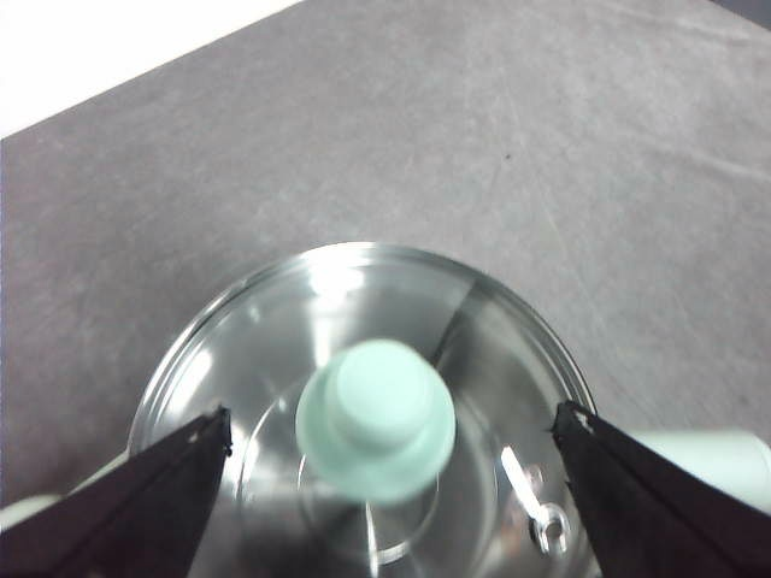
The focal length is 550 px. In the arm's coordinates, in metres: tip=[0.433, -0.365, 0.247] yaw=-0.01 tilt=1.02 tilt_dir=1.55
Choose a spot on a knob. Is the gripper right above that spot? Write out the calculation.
Knob: at (375, 414)
Where the gripper would land: (395, 485)
Gap right in the image: about -0.006 m
Gap up in the image: about 0.012 m
Image right, in the arm's axes = (cos(yaw), sin(yaw)) = (cos(-0.01), sin(-0.01)) = (1.000, -0.010)
Image up, in the arm's axes = (-sin(yaw), cos(yaw)) = (0.010, 1.000)
Move = gap right * image right + gap up * image up = -0.006 * (1.000, -0.010) + 0.012 * (0.010, 1.000) = (-0.006, 0.012) m
Goal = tip + move = (0.433, -0.365) + (-0.006, 0.012) = (0.427, -0.353) m
Length of the move = sqrt((-0.006)^2 + 0.012^2) = 0.013 m
Lined up (within 0.02 m)? 0.013 < 0.02, so yes
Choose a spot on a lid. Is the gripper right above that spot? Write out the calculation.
Lid: at (265, 349)
Where the gripper would land: (395, 485)
Gap right in the image: about -0.051 m
Gap up in the image: about 0.061 m
Image right, in the arm's axes = (cos(yaw), sin(yaw)) = (cos(-0.01), sin(-0.01)) = (1.000, -0.010)
Image up, in the arm's axes = (-sin(yaw), cos(yaw)) = (0.010, 1.000)
Move = gap right * image right + gap up * image up = -0.051 * (1.000, -0.010) + 0.061 * (0.010, 1.000) = (-0.050, 0.062) m
Goal = tip + move = (0.433, -0.365) + (-0.050, 0.062) = (0.383, -0.303) m
Length of the move = sqrt((-0.050)^2 + 0.062^2) = 0.080 m
Lined up (within 0.02 m)? 0.080 >= 0.02, so no
